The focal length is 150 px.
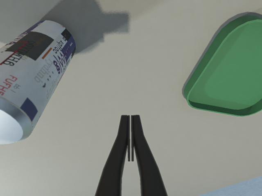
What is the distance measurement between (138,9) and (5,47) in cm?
13.4

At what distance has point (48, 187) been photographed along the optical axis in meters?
0.534

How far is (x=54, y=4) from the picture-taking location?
0.554 ft

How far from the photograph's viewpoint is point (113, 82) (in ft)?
0.793

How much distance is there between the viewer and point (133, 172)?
47.0 centimetres

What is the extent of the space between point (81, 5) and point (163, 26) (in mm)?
98

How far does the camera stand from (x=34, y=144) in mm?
351

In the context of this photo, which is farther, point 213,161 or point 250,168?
point 250,168

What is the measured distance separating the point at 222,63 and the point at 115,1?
6.58 inches

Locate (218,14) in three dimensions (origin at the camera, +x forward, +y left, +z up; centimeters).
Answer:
(18.1, -10.3, 9.9)

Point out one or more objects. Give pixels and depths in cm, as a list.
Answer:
- tray (230, 71): 23.1 cm
- can (31, 76): 11.1 cm

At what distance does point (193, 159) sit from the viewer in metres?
0.425

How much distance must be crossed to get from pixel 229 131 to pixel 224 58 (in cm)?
20.1

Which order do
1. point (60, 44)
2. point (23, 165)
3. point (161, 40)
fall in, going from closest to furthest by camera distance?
point (60, 44), point (161, 40), point (23, 165)

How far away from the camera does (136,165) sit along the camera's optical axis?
1.448 ft

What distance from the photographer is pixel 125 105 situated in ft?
0.908

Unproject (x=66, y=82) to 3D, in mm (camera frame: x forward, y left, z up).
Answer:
(240, 101, 24)

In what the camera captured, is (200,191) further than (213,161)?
Yes
